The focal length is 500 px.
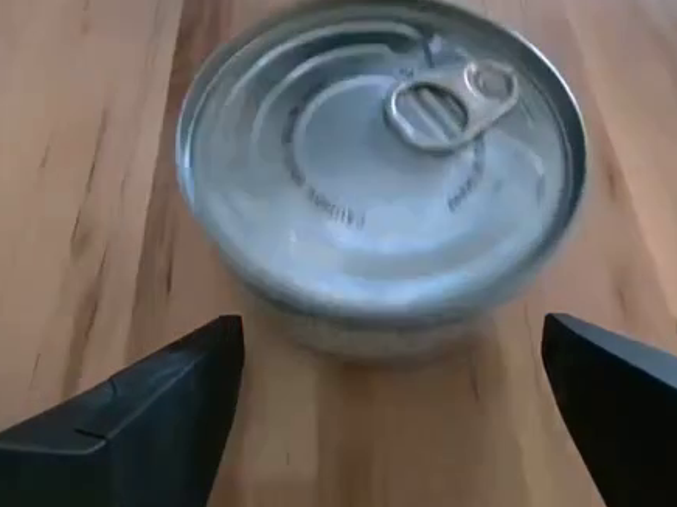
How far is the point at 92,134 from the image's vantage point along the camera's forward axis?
0.486ft

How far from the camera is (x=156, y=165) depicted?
143 millimetres

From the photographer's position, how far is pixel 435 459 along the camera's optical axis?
0.11 meters

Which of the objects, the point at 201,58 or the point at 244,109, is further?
the point at 201,58

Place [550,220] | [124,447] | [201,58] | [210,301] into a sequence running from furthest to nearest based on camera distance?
[201,58], [210,301], [550,220], [124,447]

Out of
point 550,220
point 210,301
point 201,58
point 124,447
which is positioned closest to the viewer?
point 124,447

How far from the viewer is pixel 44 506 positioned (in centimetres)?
4.9

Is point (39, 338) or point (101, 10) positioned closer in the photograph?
point (39, 338)

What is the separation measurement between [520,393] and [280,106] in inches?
3.35

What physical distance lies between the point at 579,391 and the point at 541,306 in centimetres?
3.5

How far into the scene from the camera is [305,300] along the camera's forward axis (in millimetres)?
93

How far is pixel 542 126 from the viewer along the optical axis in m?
0.11

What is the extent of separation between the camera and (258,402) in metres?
0.11

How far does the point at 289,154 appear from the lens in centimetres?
10.9

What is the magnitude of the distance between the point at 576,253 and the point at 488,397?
0.05 metres

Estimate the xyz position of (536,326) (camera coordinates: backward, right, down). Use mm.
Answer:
(-121, 48, 18)

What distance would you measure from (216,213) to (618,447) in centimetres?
8.3

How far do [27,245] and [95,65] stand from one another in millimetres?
65

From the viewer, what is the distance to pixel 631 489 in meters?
0.08

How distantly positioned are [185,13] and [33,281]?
0.338 feet

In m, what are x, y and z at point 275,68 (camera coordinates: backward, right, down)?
(-0.117, -0.014, -0.043)

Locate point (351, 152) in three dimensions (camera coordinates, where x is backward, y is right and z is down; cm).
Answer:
(-10.9, 0.3, -2.2)

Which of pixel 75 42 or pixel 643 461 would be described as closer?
pixel 643 461
